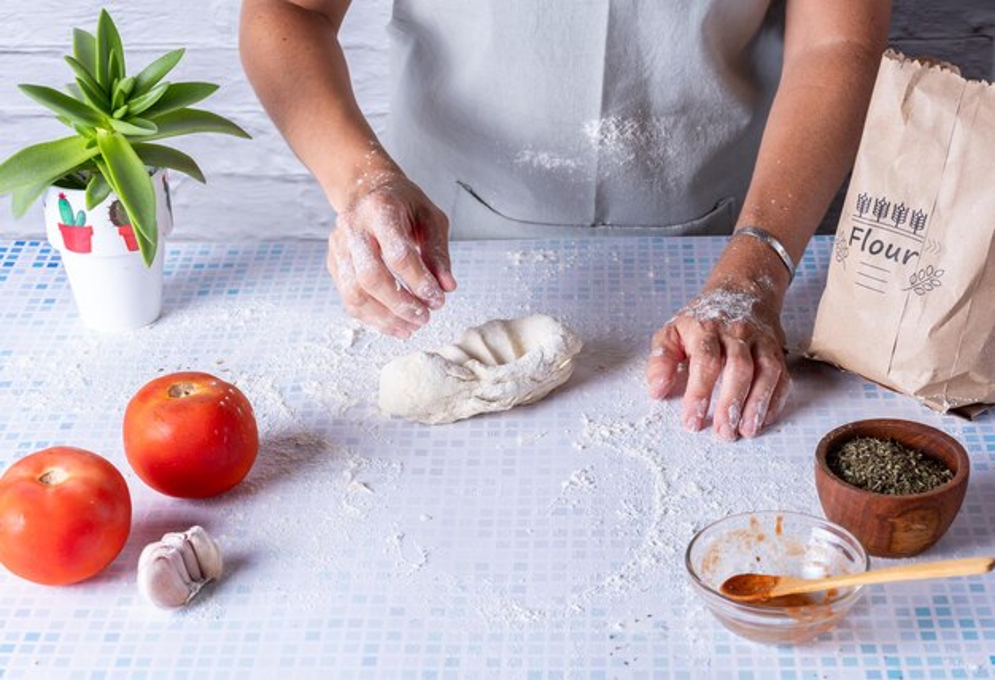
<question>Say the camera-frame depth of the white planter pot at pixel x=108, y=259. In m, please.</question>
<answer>1.405</answer>
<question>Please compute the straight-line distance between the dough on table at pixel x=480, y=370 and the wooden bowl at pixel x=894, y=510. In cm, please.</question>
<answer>28.3</answer>
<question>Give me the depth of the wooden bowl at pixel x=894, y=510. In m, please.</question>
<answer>1.177</answer>
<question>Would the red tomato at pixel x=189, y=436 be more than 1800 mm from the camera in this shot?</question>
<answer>no</answer>
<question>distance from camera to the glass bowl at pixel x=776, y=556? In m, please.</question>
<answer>1.197</answer>
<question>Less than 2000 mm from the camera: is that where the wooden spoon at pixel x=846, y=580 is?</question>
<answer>yes</answer>
